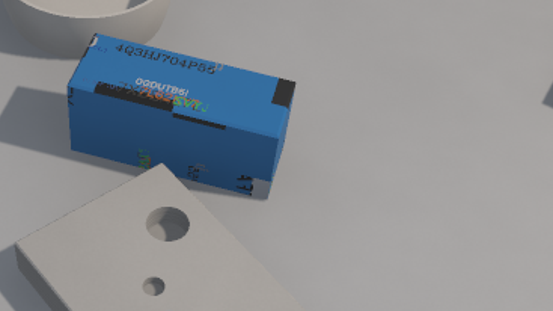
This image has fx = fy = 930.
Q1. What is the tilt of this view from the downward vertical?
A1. About 42°

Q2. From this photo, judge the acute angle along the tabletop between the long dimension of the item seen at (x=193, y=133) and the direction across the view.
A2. About 13°

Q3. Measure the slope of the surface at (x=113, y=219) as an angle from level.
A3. About 0°

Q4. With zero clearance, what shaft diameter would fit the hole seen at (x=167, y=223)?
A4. About 0.5 inches

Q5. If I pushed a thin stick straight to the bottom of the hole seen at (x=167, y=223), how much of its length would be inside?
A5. About 0.3 inches

